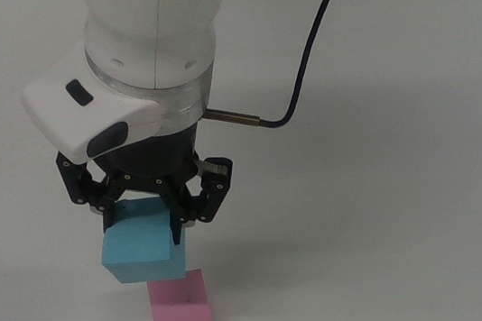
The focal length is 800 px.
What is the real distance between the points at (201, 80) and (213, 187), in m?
0.127
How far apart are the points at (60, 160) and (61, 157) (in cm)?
0.4
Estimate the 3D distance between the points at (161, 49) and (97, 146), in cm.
7.9
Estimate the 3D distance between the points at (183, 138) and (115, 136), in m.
0.068
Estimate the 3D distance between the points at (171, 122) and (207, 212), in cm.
13.7
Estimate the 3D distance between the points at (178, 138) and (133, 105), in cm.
6.7
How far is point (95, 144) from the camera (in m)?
0.524
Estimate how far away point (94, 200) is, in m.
0.684
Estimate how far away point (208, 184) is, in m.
0.651
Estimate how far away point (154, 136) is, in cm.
56.8
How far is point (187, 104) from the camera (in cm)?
54.0
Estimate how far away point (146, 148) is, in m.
0.576
